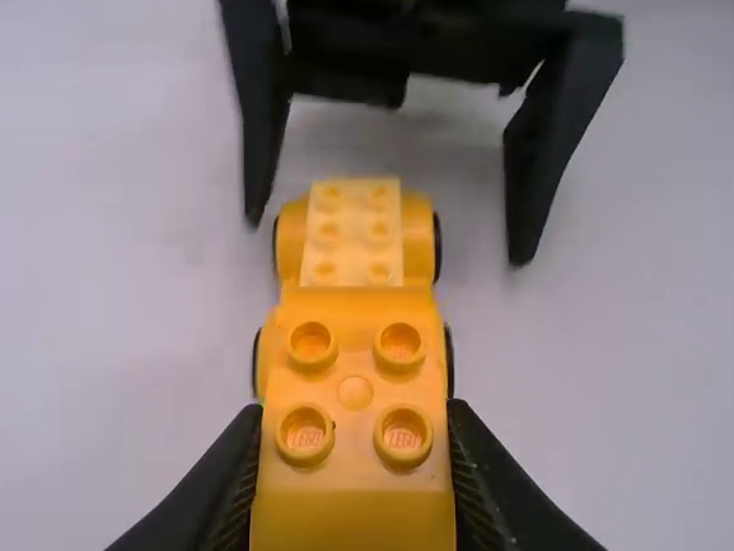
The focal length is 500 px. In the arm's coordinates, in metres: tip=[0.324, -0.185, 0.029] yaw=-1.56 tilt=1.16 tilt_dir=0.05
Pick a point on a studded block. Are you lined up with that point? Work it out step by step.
Studded block: pixel (355, 388)
Spot straight below the gripper: (359, 430)
Gap right in the picture ≈ 0.000 m
Gap up in the picture ≈ 0.003 m
Picture right, in the arm's axes = (cos(yaw), sin(yaw)) = (cos(-1.56), sin(-1.56)) = (0.011, -1.000)
Picture up, in the arm's axes = (-sin(yaw), cos(yaw)) = (1.000, 0.011)
Move = gap right × picture right + gap up × picture up = 0.000 × (0.011, -1.000) + 0.003 × (1.000, 0.011) = (0.003, 0.000) m
Goal = tip + move = (0.324, -0.185) + (0.003, 0.000) = (0.327, -0.185) m
Length of the move = √(0.003² + 0.000²) = 0.003 m
Lined up (within 0.02 m)? 0.003 < 0.02, so yes
